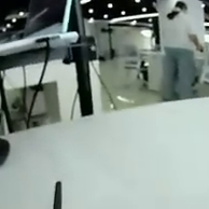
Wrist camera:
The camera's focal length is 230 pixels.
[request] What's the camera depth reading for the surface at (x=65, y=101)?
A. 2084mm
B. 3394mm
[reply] A.
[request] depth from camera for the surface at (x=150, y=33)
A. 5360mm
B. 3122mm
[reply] A.
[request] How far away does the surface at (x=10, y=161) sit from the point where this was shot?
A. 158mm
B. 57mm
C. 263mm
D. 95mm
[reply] C.
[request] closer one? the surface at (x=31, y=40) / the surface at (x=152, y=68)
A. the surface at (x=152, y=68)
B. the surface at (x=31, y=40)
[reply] B.
